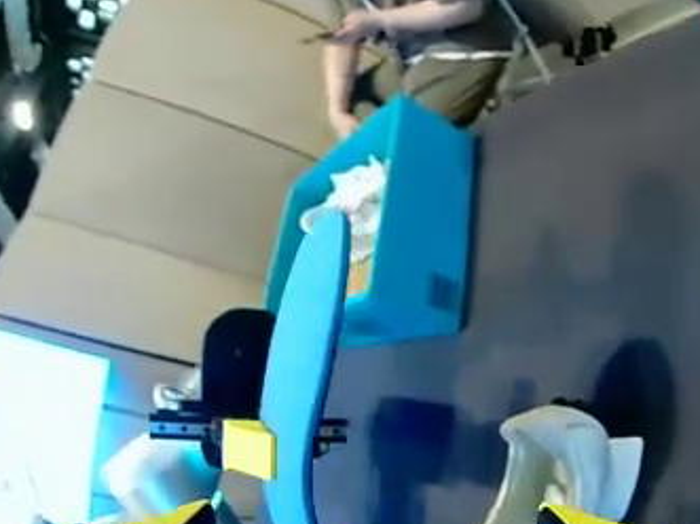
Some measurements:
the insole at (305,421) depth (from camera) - 0.167 m
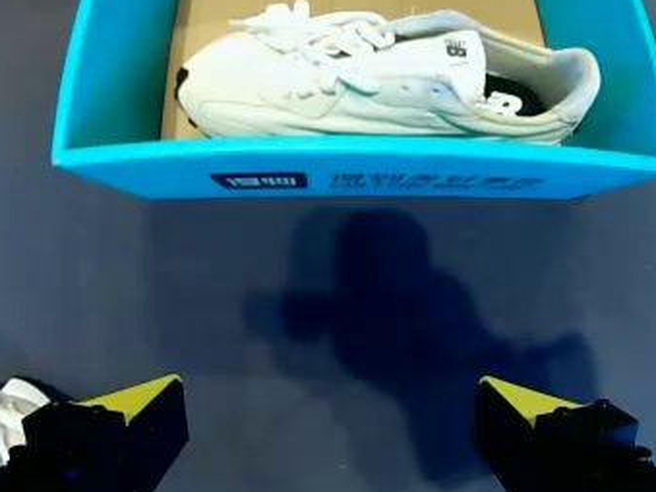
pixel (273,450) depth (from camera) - 0.314 m
